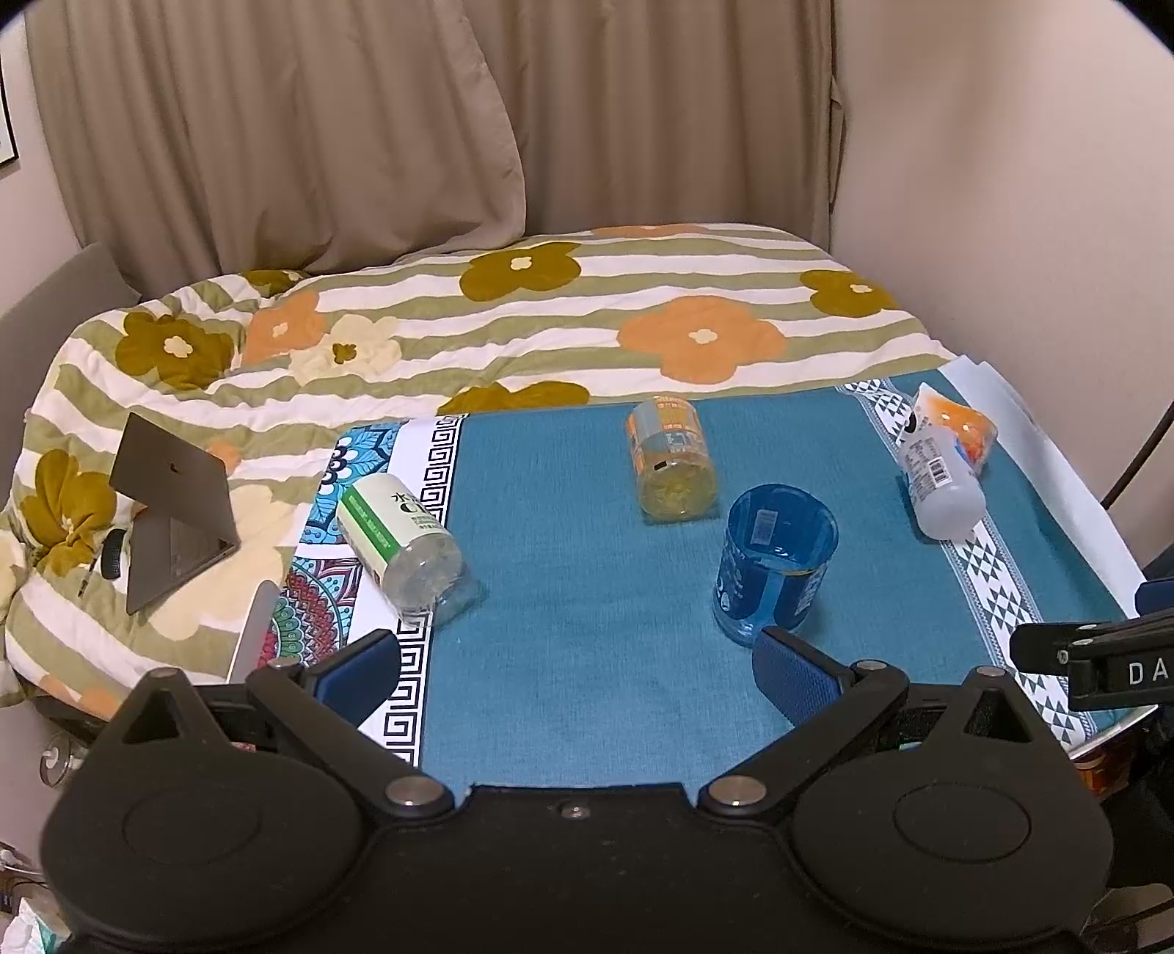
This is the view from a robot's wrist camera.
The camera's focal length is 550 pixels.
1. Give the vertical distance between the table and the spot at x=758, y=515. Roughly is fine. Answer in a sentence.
Its height is 6 centimeters.
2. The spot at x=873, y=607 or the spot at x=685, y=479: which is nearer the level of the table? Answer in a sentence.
It's the spot at x=873, y=607.
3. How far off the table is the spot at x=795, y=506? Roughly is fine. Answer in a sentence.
Its height is 7 centimeters.
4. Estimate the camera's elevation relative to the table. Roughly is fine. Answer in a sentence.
It's 31 centimeters up.
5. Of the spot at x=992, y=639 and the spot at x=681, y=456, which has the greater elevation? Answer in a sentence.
It's the spot at x=681, y=456.
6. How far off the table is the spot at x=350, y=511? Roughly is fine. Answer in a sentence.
Its height is 6 centimeters.
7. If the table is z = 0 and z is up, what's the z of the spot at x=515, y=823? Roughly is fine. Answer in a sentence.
Its height is 25 centimeters.
